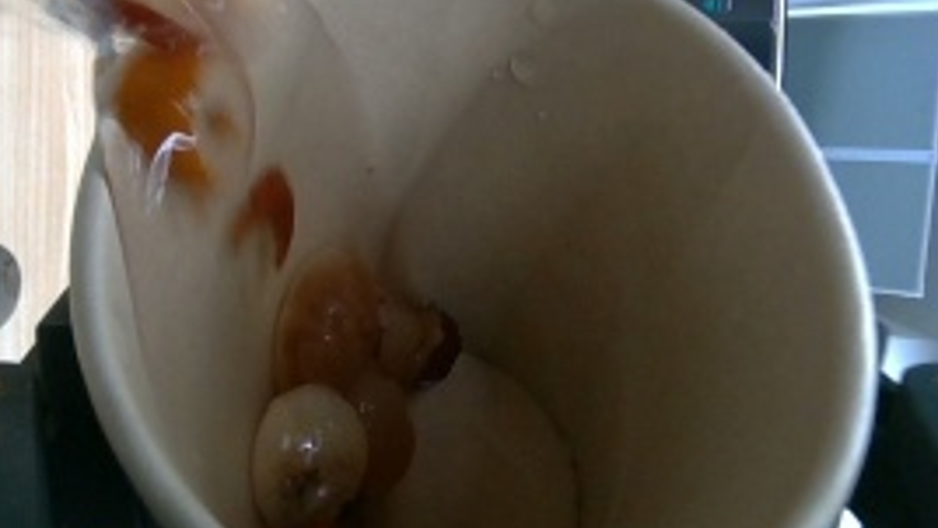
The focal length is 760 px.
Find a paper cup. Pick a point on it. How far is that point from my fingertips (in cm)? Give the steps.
Where the fingertips would meet: pixel (418, 240), depth ≈ 11.2 cm
Paper cup: pixel (575, 183), depth ≈ 12.2 cm
Forward = object depth − fingertip depth = 12.2 − 11.2 = 1.0 cm
Right of the fingertips ≈ 2.6 cm
Down from the fingertips ≈ -0.9 cm
Distance = √(forward² + right² + down²) = √(1.0² + 2.6² + (-0.9)²) = 2.9 cm
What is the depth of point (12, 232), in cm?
42.3
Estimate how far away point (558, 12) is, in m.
0.104
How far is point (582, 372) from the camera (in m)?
0.134
